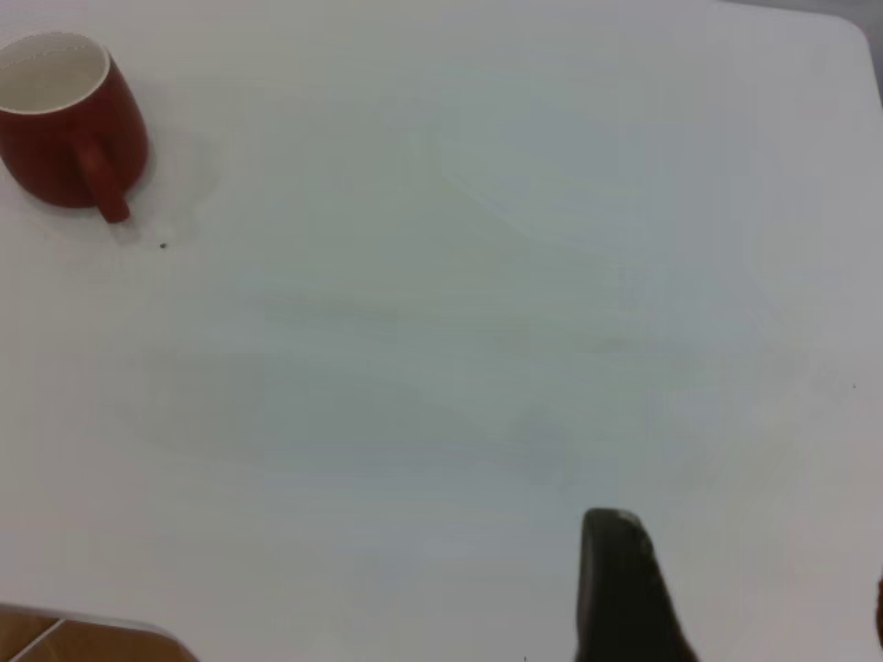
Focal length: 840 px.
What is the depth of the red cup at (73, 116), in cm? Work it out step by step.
Real size ≈ 10.9 cm
Endpoints: (73, 35), (73, 207)
Apparent size = 207 - 35 = 172 px
Depth = focal length · real size / apparent size = 840 · 10.9 / 172 = 53.2 cm
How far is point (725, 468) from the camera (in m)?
0.49
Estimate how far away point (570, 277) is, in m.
0.55
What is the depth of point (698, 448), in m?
0.49
